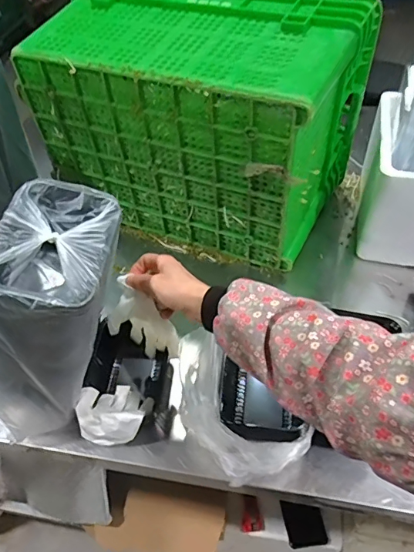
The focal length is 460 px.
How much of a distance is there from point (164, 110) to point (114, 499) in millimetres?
725

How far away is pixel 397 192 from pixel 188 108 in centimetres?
38.7

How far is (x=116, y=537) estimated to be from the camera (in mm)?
864

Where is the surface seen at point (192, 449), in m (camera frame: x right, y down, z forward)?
(-0.021, 0.253, 0.662)

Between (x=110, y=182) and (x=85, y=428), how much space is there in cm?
50.1

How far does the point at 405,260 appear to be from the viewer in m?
0.908

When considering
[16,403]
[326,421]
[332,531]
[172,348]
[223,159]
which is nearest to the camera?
[326,421]

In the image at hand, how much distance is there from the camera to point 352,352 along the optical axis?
399 mm

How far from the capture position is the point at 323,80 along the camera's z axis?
656 millimetres

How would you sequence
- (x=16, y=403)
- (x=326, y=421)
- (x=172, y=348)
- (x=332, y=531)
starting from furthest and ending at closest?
(x=332, y=531) → (x=172, y=348) → (x=16, y=403) → (x=326, y=421)

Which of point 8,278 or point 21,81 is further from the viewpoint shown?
point 21,81

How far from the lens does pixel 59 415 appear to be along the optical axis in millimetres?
615

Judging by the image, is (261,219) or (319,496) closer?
(319,496)

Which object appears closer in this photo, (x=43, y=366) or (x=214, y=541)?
(x=43, y=366)

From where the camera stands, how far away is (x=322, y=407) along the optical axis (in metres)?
0.426

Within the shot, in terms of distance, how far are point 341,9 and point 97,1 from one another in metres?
0.435

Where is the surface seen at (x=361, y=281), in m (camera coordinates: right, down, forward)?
(0.300, 0.011, 0.906)

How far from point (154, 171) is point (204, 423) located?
474 mm

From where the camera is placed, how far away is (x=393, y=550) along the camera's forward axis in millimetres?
868

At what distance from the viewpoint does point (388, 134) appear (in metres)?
0.853

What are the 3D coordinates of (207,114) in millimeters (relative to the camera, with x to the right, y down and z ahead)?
(0, -244, 709)

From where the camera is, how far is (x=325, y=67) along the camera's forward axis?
674mm

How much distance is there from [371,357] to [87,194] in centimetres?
38.0
